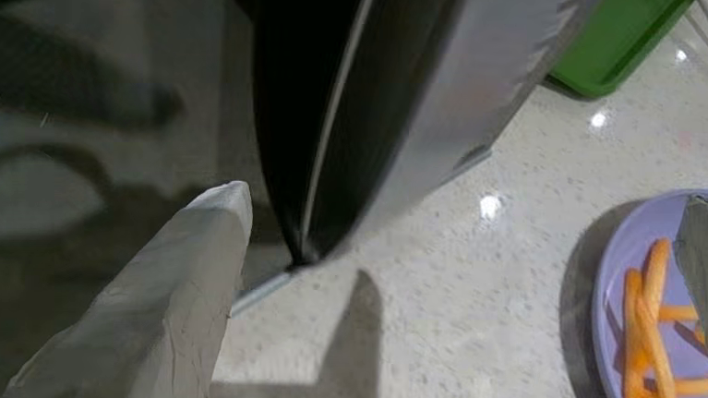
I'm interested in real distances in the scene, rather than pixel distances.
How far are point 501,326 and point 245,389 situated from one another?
123 millimetres

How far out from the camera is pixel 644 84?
0.390 meters

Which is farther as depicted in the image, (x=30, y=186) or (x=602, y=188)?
(x=602, y=188)

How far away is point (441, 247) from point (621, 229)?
0.094m

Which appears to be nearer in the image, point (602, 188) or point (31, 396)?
point (31, 396)

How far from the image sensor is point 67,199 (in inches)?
10.10

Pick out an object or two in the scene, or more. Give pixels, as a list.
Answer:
- plate (695, 355)

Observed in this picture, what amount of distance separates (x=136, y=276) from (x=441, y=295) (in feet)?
0.659

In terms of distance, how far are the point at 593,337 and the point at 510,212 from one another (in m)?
0.080

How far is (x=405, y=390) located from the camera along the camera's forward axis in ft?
0.832

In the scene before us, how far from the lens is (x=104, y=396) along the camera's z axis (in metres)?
0.075

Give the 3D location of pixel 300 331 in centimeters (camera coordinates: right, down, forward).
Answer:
(-2.3, 5.8, 25.7)

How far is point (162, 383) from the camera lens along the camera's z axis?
0.082 m

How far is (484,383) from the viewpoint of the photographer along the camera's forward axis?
0.262 metres

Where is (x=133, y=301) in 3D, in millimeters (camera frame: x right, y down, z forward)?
(-33, 16, 91)

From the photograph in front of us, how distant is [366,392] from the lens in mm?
250

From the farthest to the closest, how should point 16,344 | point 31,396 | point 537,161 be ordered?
point 537,161 → point 16,344 → point 31,396

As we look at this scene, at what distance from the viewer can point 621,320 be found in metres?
0.292
